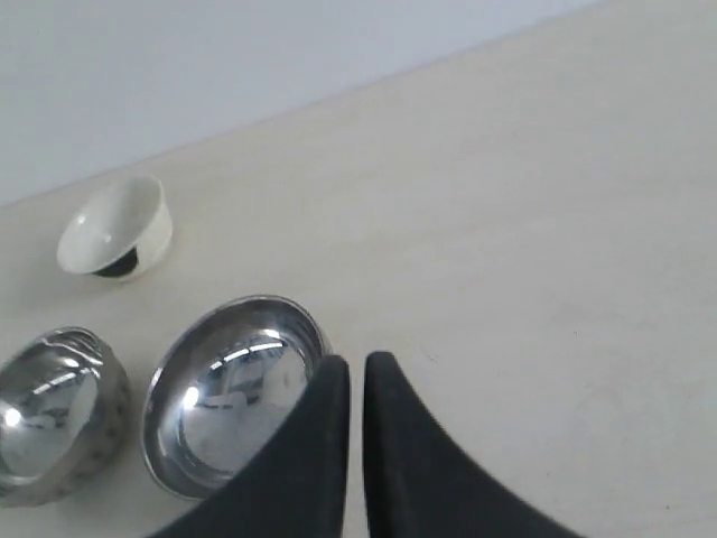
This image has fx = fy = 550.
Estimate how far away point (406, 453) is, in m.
0.078
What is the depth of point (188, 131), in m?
0.674
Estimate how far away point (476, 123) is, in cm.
51.9
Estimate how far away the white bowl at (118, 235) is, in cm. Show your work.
Physical size ≈ 12.0 cm
Edge pixels: (58, 246), (170, 218)
Size in pixels = √((170 - 58)² + (246 - 218)²) = 115 px
Depth = focal length × physical size / size in pixels = 550 × 12.0 / 115 = 57.4 cm
